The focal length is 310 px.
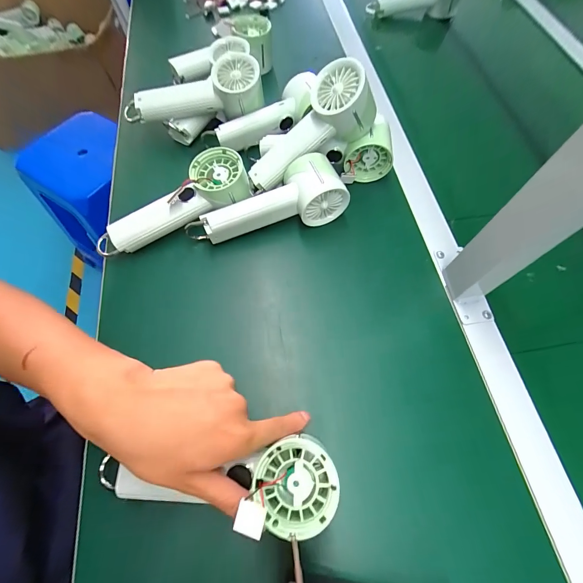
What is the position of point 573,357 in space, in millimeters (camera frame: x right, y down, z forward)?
(317, 75, 348)

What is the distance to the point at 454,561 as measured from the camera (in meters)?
0.433

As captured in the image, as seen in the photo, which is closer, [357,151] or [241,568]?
[241,568]

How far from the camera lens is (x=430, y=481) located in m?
0.460

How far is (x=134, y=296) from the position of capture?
396 mm

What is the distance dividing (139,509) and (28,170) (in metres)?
0.873

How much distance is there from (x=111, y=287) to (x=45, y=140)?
690 mm

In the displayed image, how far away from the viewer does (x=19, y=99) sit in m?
1.038

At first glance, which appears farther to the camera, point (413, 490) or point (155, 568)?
point (413, 490)

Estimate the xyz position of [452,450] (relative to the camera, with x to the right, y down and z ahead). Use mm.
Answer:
(237, 235, 456)

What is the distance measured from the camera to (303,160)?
0.367 metres

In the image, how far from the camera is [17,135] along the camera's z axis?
1.088 m

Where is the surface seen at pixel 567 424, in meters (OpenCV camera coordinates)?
(0.296, 0.142, 0.332)

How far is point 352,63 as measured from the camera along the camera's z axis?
0.325 metres

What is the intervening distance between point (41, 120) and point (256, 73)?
1.117 metres

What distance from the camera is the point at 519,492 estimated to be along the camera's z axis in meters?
0.416

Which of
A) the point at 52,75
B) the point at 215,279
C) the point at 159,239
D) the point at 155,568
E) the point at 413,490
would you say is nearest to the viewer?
the point at 155,568

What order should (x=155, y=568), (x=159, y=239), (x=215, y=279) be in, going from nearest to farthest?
(x=155, y=568) → (x=159, y=239) → (x=215, y=279)

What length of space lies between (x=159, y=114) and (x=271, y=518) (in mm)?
485

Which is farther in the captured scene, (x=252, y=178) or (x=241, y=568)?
(x=252, y=178)

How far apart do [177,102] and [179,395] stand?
15.75 inches

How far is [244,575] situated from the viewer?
27.4 cm

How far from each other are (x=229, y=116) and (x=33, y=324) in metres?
0.355
